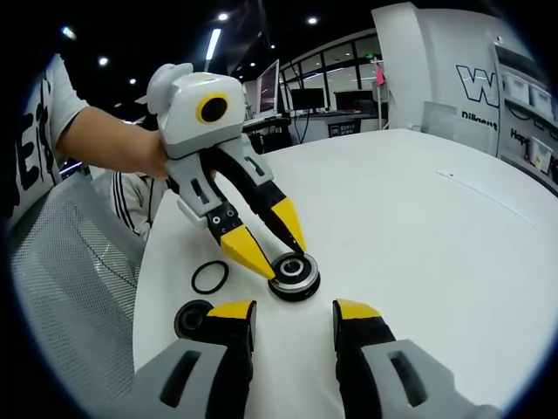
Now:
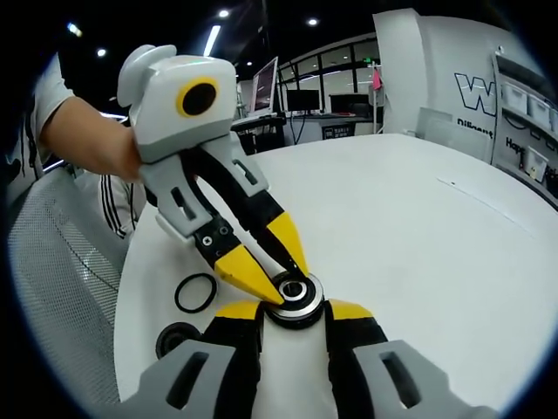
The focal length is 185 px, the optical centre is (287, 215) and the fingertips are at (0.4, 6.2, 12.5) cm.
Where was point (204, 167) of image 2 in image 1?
[219, 162]
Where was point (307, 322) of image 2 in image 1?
[304, 294]
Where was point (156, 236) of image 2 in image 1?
[174, 227]
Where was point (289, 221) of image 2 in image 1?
[290, 205]
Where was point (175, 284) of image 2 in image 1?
[192, 270]
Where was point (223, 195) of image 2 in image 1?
[236, 185]
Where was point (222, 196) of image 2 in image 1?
[235, 185]
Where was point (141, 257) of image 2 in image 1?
[160, 246]
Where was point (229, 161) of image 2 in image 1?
[242, 157]
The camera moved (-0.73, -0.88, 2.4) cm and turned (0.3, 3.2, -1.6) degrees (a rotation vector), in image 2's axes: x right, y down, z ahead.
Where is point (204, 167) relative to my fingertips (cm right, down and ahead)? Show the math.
Match in image 1: (219, 162)
Lens distortion: small
With the camera's turn undone = (219, 162) rotated by (-0.3, -3.2, 1.6) degrees = (209, 160)
Shift in y = 160 - 167 = -7 px, too small to triangulate
Depth by eye ≈ 13.4 cm
Right of the camera ≈ -6.6 cm
Down from the camera ≈ -3.8 cm
Offset = (right, down, depth) - fingertips = (-6.6, -3.8, 13.4) - (0.4, 6.2, 12.5) = (-7.0, -10.0, 0.9) cm
If I closed now, would that point be between the fingertips? no
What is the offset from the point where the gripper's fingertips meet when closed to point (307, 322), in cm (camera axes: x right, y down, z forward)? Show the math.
Match in image 1: (304, 294)
Lens distortion: too large to triangulate
Depth by eye ≈ 11.0 cm
Right of the camera ≈ 1.4 cm
Down from the camera ≈ 7.2 cm
Offset = (right, down, depth) - fingertips = (1.4, 7.2, 11.0) - (0.4, 6.2, 12.5) = (1.0, 1.0, -1.5) cm
If I closed now, would that point be between the fingertips? maybe
